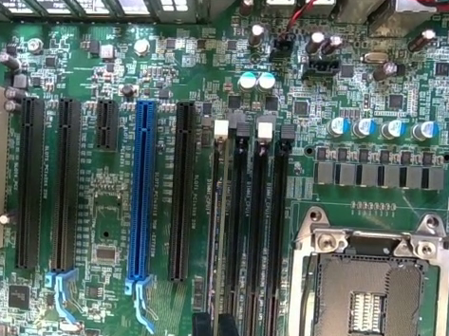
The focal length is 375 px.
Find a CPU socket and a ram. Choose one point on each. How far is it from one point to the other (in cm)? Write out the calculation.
CPU socket: pixel (369, 307), depth ≈ 18.6 cm
Ram: pixel (215, 226), depth ≈ 19.3 cm
Difference across the image ≈ 8.6 cm
Depth difference = 19.3 - 18.6 = 0.7 cm
Total distance = √(difference across the image² + depth difference²) = √(8.6² + 0.7²) = 8.6 cm
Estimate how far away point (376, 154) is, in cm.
18.6
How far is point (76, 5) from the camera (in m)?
0.18
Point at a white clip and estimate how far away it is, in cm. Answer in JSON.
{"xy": [221, 127], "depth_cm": 17.5}
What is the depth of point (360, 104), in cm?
18.7
